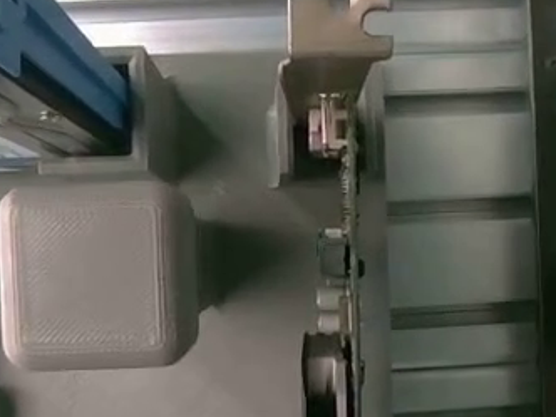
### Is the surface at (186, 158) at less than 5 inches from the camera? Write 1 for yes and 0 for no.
0

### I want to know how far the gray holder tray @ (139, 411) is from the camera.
Around 9.3 inches

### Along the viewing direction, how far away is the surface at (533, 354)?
Around 9.5 inches

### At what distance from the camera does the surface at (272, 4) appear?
Around 10.0 inches

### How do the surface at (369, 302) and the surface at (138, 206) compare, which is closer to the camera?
The surface at (138, 206)

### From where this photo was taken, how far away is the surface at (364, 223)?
Around 9.5 inches

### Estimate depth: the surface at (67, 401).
Around 9.3 inches

